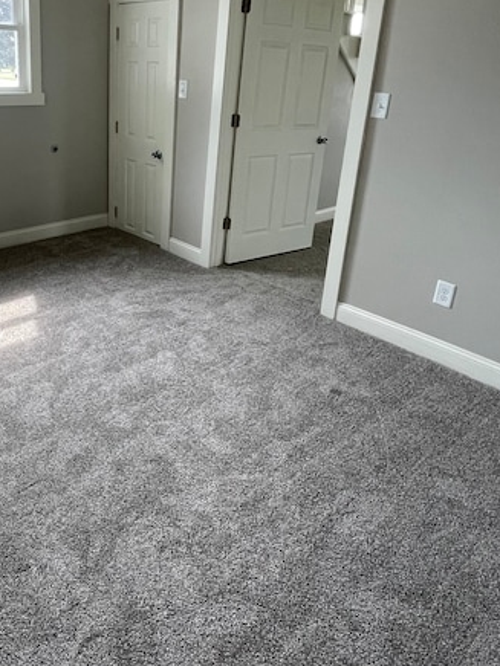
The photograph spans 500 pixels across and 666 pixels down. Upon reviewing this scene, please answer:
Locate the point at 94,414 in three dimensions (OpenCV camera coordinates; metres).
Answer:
(-0.69, 0.33, 2.26)

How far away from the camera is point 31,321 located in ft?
9.29

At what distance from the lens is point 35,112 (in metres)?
3.50

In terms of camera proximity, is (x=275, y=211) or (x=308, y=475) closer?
(x=308, y=475)

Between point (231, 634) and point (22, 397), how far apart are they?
1.26 metres

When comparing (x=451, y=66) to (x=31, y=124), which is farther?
(x=31, y=124)

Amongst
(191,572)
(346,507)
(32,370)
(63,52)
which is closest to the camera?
(191,572)

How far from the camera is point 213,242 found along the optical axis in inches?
149

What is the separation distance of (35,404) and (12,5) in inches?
115

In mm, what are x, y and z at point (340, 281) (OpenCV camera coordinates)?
(502, -348, 3196)

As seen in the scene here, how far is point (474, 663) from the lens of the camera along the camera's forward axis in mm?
1702

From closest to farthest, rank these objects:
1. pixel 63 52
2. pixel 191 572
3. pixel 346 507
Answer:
pixel 191 572 → pixel 346 507 → pixel 63 52

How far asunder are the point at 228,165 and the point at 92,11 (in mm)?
1738

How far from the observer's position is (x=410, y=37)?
250 cm

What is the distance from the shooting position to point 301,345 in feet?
9.86

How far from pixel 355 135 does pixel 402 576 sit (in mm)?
2037

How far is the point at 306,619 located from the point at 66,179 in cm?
350

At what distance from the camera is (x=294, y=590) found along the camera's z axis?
69.5 inches

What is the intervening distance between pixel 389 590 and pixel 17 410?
4.92 ft

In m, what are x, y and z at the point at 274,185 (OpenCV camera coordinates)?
(0.17, -1.18, 3.94)

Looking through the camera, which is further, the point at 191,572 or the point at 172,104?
the point at 172,104

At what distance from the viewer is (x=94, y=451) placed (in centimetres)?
208

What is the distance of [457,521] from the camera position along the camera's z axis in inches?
83.6
